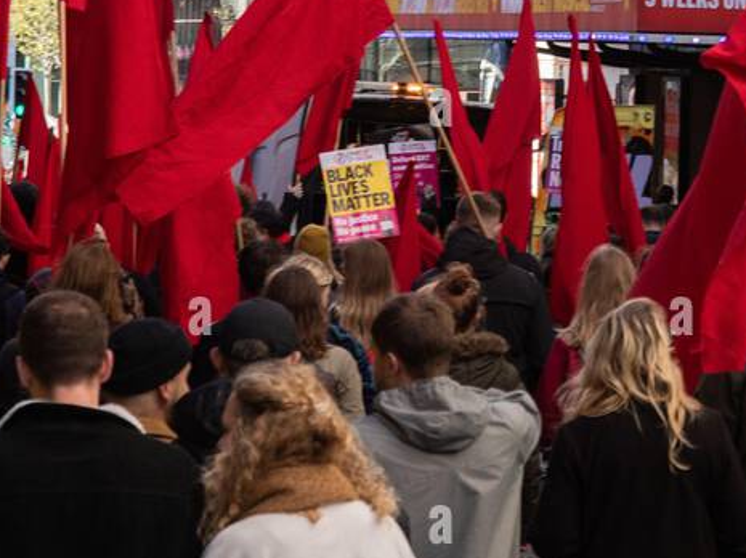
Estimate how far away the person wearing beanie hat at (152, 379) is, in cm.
818.8
